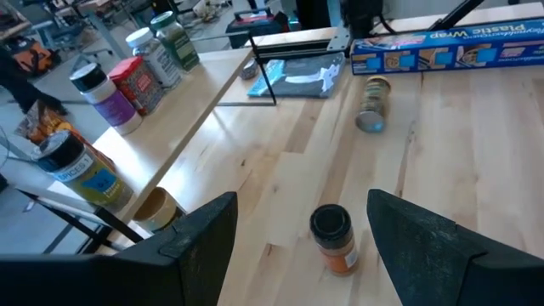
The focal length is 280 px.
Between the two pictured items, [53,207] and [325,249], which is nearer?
[325,249]

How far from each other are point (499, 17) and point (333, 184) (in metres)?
0.539

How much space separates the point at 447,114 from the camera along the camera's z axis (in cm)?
47.7

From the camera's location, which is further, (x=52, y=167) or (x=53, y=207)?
(x=53, y=207)

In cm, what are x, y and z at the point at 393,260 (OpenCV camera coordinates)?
(3.7, 3.3, 8.6)

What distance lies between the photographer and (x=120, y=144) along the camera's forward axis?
17.57 inches

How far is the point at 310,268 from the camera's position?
37.1 cm

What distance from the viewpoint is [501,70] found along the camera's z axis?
51.0cm

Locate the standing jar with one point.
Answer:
[331, 238]

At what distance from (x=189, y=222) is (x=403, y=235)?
0.062m

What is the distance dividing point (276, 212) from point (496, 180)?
0.316 meters

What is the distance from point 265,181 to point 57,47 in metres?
5.040

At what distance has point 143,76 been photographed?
46.8 centimetres

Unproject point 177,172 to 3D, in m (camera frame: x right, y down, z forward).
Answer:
(-0.207, 0.038, 0.588)

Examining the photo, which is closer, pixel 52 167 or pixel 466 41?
pixel 52 167

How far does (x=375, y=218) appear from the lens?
0.323 feet

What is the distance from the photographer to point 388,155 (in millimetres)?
456

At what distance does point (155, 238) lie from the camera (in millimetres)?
70
